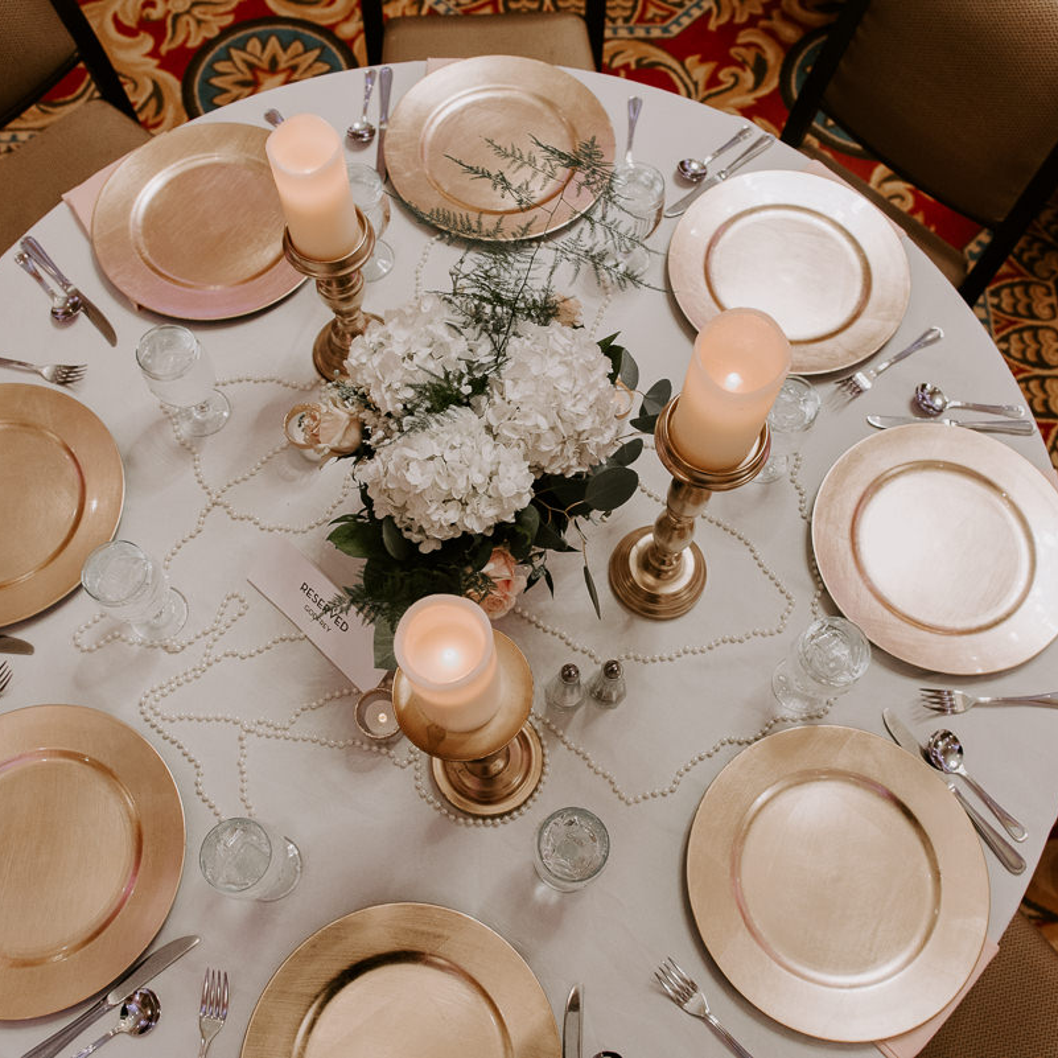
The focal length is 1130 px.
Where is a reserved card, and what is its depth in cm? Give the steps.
Position in the image: (316, 610)
Edges: (262, 548), (377, 684)
Span in the image = sqrt((377 - 262)^2 + (684 - 548)^2) = 178 px
True span ≈ 20.4 cm
Distance from the camera = focal length * true span / span in the image = 1130 * 20.4 / 178 = 129.5 cm
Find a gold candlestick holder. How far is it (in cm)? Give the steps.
Position in the image: (667, 542)
Edges: (637, 614), (765, 423)
Span in the image = sqrt((765 - 637)^2 + (614 - 423)^2) = 230 px
True span ≈ 26.2 cm
Distance from the camera = focal length * true span / span in the image = 1130 * 26.2 / 230 = 128.7 cm
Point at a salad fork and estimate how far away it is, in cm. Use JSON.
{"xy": [968, 700], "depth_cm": 125.0}
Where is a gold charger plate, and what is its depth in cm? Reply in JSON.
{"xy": [31, 860], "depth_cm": 115.8}
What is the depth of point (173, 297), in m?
1.43
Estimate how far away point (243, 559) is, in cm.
132.2
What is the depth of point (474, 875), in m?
1.18
